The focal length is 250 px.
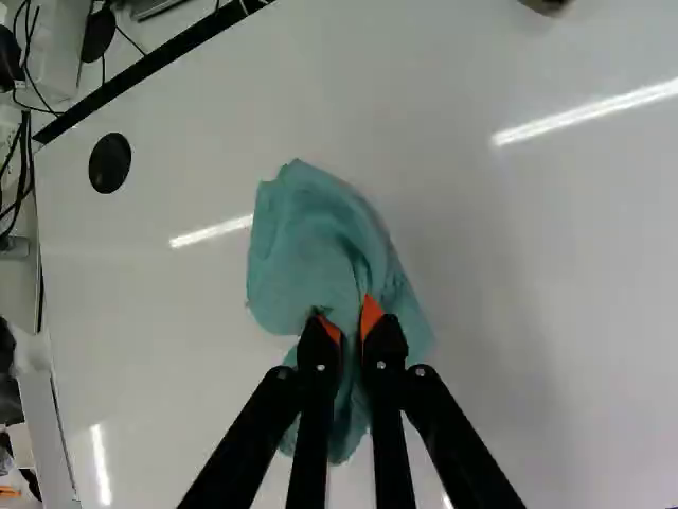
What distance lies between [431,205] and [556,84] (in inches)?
5.92

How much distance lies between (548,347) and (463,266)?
9.6 cm

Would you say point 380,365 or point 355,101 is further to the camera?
point 355,101

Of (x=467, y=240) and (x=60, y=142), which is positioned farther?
(x=60, y=142)

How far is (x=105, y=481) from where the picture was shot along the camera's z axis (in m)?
0.339

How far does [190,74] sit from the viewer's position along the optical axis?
1.076 feet

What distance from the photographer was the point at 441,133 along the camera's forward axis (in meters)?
0.245

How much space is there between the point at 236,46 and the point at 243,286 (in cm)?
30.0

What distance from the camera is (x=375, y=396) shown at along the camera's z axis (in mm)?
112

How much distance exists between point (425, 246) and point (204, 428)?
33.0 cm

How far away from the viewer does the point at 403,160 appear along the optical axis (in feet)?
0.830

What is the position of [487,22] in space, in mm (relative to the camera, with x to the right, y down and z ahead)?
(134, -233, 237)

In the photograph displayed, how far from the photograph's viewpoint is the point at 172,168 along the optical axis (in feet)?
1.080

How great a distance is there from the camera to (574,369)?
208mm

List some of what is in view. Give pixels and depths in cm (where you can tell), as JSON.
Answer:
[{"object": "round black disc", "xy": [108, 162], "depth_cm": 36.0}, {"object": "soft green towel", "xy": [317, 244]}]

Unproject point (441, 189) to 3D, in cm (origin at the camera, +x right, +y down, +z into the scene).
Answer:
(8.9, -7.2, 24.2)

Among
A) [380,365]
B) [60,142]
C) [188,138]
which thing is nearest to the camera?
[380,365]

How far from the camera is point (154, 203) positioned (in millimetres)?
335
